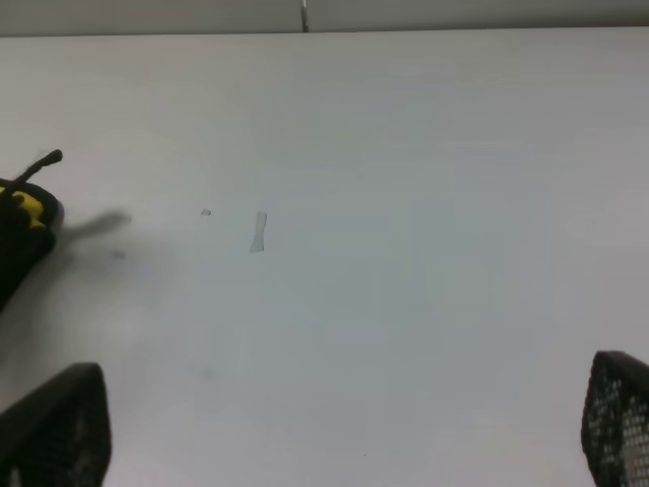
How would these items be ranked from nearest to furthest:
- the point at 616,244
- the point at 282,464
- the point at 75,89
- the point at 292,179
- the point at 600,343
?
the point at 282,464 → the point at 600,343 → the point at 616,244 → the point at 292,179 → the point at 75,89

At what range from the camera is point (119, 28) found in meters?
0.691

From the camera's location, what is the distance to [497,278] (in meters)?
0.465

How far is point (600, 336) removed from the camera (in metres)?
0.430

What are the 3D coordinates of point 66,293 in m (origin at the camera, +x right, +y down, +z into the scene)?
(-0.195, 0.037, 0.467)

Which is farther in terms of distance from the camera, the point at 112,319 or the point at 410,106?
the point at 410,106

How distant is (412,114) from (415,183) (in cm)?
9.3

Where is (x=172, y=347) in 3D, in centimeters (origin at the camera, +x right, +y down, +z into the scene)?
(-10.8, 7.2, 43.4)

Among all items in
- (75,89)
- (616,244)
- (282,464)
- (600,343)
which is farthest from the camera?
(75,89)

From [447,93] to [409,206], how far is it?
0.520 feet

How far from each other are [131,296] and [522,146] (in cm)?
35.9

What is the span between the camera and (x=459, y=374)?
415 mm

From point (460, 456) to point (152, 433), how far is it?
0.633 feet

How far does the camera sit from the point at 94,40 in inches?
27.21

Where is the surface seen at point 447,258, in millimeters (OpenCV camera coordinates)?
(94, 11, 478)

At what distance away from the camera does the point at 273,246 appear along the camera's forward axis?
492 millimetres

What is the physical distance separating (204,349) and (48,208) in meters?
0.183

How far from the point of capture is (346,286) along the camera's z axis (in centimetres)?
46.4

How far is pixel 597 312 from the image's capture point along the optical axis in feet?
1.451

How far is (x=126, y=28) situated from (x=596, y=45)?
19.97 inches

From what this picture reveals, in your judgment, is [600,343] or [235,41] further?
[235,41]

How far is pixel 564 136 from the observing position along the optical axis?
564mm

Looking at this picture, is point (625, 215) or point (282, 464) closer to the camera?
point (282, 464)
